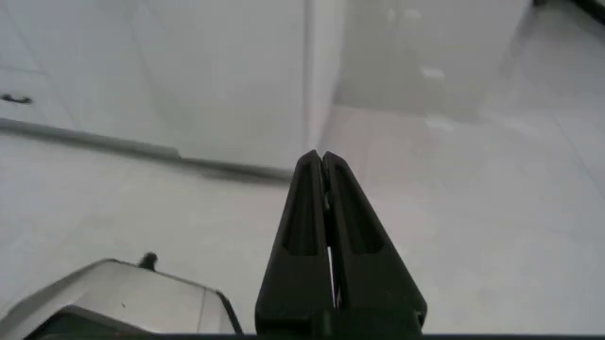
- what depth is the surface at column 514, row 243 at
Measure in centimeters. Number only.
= 83.2
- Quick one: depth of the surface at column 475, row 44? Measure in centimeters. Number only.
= 108.4
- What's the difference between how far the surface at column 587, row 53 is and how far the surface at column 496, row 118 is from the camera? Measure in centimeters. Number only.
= 40.6
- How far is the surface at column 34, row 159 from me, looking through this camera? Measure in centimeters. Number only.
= 112.6
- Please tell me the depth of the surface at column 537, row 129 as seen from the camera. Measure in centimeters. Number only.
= 116.3
